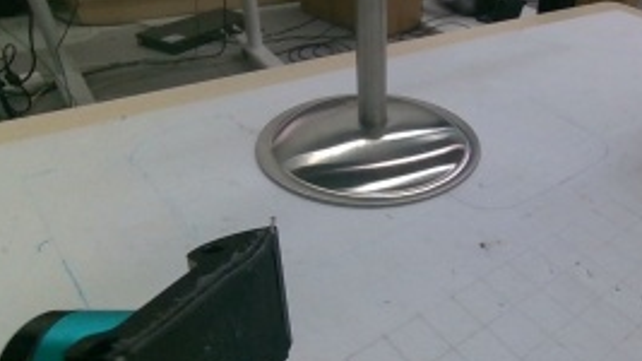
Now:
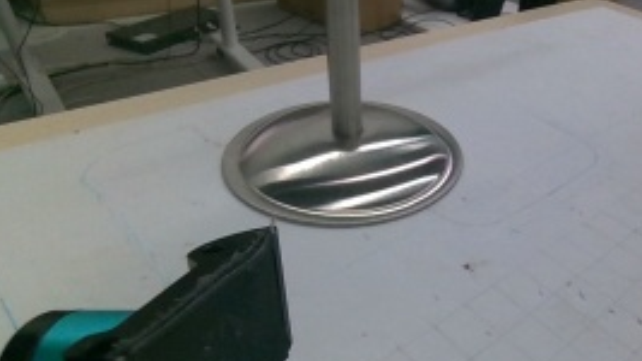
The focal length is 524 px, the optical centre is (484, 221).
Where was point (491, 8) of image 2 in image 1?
[510, 13]
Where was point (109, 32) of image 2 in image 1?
[139, 33]
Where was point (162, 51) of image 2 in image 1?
[189, 52]
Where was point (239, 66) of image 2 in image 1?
[263, 65]
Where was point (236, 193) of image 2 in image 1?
[270, 175]
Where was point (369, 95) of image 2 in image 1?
[392, 88]
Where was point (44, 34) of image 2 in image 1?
[78, 35]
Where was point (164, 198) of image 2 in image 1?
[204, 178]
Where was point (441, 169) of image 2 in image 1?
[459, 158]
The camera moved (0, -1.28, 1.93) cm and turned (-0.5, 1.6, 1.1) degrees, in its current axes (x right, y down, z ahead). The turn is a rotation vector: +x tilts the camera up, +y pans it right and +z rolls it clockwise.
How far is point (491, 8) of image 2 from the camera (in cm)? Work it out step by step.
Match in image 1: (510, 13)
Lens distortion: small
Without the rotation = (510, 13) rotated by (0.5, -1.6, -1.1) degrees = (491, 8)
Shift in x = 491 - 491 = 0 px, too small to triangulate
Depth ≈ 236.1 cm
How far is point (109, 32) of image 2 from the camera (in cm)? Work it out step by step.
Match in image 1: (139, 33)
Lens distortion: small
Without the rotation = (139, 33) rotated by (0.5, -1.6, -1.1) degrees = (113, 31)
Shift in x = 113 - 109 = 4 px, too small to triangulate
Depth ≈ 180.5 cm
